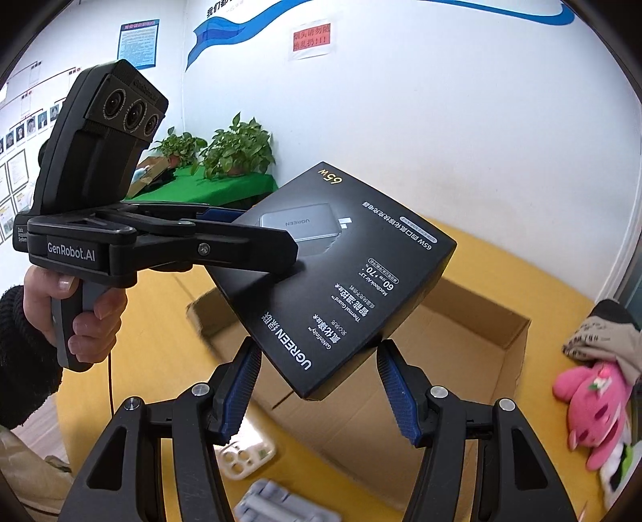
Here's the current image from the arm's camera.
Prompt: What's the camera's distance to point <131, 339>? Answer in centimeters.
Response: 36 cm

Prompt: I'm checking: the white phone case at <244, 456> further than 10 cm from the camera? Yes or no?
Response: Yes

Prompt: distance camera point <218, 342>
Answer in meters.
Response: 0.37 m

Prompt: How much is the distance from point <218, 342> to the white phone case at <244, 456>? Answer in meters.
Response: 0.19 m

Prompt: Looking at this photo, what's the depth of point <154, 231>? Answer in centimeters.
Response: 7 cm

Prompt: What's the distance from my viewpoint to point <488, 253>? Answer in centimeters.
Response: 65 cm

